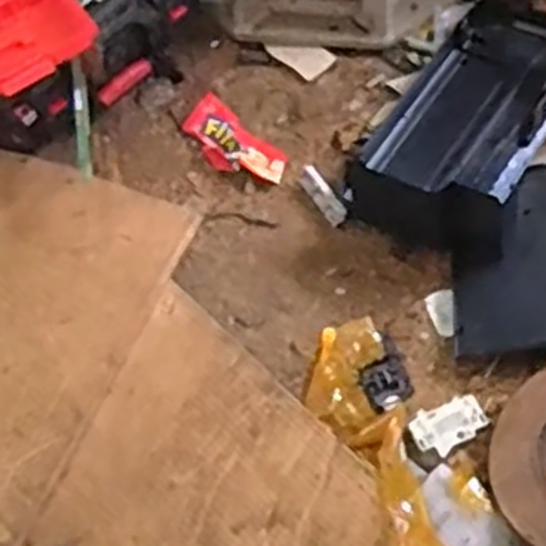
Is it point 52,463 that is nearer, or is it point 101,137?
point 52,463

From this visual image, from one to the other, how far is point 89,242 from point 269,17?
1.341 feet

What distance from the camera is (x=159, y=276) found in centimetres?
105.1

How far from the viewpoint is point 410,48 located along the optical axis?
1.223 metres

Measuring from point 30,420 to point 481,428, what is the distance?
47.6 cm

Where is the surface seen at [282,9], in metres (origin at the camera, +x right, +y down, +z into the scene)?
(0.013, -0.358, 1.234)

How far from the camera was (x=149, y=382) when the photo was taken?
98.4 cm

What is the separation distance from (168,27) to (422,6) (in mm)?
358

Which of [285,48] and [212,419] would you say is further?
[285,48]

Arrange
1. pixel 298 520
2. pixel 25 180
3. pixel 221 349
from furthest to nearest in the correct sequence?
pixel 25 180 → pixel 221 349 → pixel 298 520

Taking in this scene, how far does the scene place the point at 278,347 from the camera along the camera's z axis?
40.00 inches

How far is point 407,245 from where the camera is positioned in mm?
1090

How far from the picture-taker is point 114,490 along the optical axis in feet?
3.047

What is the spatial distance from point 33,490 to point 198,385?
197 mm

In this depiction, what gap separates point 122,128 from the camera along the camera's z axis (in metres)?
1.187

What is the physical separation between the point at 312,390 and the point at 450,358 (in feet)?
0.526

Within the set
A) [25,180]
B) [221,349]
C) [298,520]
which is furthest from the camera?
[25,180]

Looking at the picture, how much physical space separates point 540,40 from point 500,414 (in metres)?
0.542

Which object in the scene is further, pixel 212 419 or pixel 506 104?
pixel 506 104

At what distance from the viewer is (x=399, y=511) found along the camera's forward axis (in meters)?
0.858

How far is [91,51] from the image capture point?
3.529 feet

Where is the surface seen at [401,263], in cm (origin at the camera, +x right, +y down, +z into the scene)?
(15.4, -1.2, 107.5)

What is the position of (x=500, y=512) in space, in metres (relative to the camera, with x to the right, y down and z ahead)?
(0.221, 0.233, 0.864)
